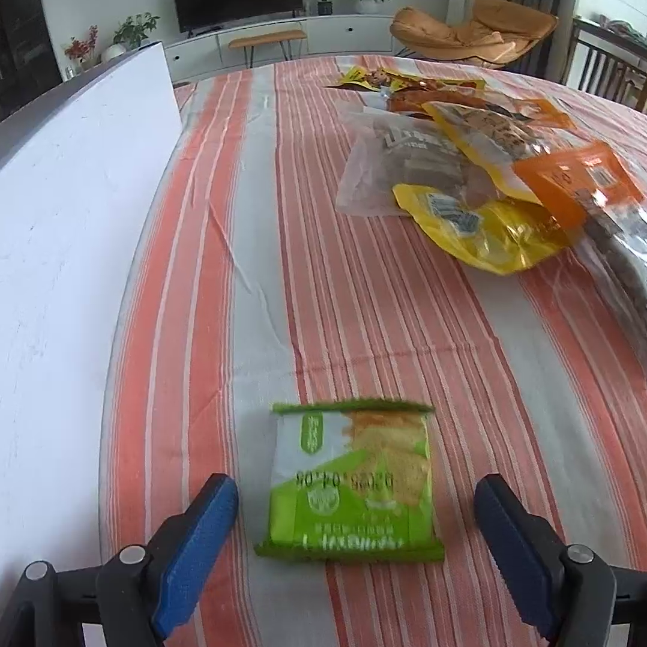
### In the camera view, which way is the small green snack packet from the yellow bag @ (482, 233): left or right?
left

### Considering only width, is the small green snack packet narrow enough to pass between fingers opened to 4 centimeters?
no

### Which way does the small green snack packet have to go in the picture to reach the yellow bag @ (482, 233)? Up or down?
up

